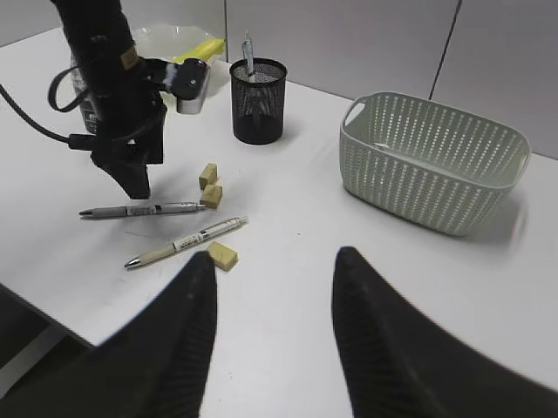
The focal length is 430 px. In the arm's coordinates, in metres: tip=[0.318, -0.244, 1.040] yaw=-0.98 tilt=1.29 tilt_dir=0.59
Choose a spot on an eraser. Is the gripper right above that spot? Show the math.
Eraser: pixel (225, 257)
Going straight down, the gripper lands: below the picture
Offset right in the picture ≈ -0.049 m
Offset up in the picture ≈ 0.227 m
Picture right, in the arm's axes = (cos(yaw), sin(yaw)) = (cos(-0.98), sin(-0.98)) = (0.557, -0.830)
Picture up, in the arm's axes = (-sin(yaw), cos(yaw)) = (0.830, 0.557)
Move = offset right × picture right + offset up × picture up = -0.049 × (0.557, -0.830) + 0.227 × (0.830, 0.557) = (0.161, 0.167) m
Target = tip + move = (0.318, -0.244) + (0.161, 0.167) = (0.479, -0.077) m
Length of the move = √(0.161² + 0.167²) = 0.232 m
Lined up (within 0.02 m)? 0.232 ≥ 0.02, so no
